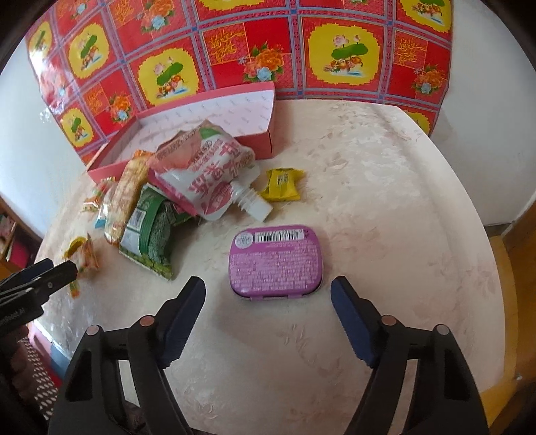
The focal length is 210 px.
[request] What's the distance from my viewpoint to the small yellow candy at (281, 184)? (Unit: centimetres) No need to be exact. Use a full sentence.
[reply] Measured from the camera, the small yellow candy at (281, 184) is 16 centimetres away.
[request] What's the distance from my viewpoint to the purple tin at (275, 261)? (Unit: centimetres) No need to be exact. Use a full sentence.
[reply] Measured from the camera, the purple tin at (275, 261) is 12 centimetres away.
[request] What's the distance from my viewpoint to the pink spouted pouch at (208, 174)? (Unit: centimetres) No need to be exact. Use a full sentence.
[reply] Measured from the camera, the pink spouted pouch at (208, 174) is 13 centimetres away.
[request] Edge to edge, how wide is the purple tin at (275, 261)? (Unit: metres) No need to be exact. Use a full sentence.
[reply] For the purple tin at (275, 261), the width is 0.06 metres.
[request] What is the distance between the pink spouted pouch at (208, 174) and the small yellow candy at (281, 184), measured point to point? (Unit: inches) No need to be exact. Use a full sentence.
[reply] The 3D distance between the pink spouted pouch at (208, 174) and the small yellow candy at (281, 184) comes to 2 inches.
